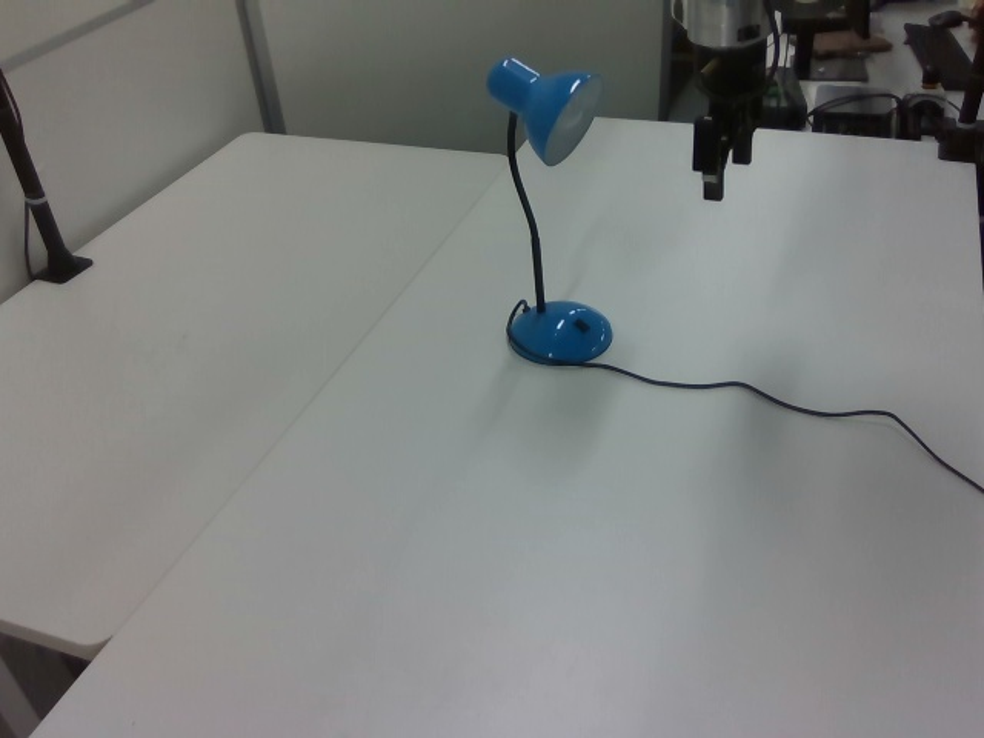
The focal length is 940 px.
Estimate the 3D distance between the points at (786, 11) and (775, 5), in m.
0.011
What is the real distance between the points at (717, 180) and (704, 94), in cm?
9.4
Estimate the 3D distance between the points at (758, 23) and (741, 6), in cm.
2.9
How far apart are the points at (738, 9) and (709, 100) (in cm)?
10.1
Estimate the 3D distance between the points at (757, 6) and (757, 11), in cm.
0.5
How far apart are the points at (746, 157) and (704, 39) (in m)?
0.190
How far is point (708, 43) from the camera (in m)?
0.954
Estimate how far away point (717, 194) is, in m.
1.043
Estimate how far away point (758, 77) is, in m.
0.984
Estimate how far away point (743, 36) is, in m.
0.940
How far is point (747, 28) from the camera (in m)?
0.936
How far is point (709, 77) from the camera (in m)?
0.982
